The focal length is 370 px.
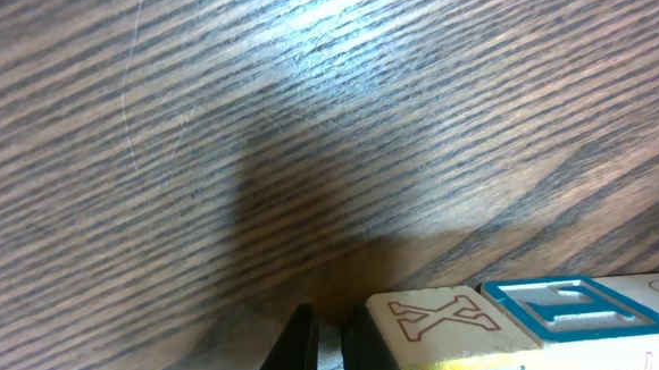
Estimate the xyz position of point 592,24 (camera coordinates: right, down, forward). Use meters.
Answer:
(0.064, -0.039, 0.090)

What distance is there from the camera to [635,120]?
94mm

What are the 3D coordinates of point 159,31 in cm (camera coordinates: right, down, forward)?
(-4.0, -3.6, 8.6)

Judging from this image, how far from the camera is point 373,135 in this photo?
0.299 feet

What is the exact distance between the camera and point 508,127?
9.2 cm

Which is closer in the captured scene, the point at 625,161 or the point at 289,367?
the point at 289,367

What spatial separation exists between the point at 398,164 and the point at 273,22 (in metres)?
0.045

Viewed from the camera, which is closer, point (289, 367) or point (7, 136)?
point (289, 367)

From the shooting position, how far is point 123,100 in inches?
3.45

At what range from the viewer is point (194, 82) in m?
0.088

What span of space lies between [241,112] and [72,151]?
4.2 cm

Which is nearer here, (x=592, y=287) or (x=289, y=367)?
(x=289, y=367)

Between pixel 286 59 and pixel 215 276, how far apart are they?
57mm

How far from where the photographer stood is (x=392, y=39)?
3.48 inches

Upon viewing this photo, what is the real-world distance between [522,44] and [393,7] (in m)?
0.033

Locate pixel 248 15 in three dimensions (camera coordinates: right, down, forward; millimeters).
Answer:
(-19, -40, 86)

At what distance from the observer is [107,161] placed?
8.9cm

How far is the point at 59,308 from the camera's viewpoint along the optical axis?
0.308 feet

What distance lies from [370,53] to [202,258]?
0.215 feet

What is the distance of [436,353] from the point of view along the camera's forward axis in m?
0.073

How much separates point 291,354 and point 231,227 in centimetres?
3.8
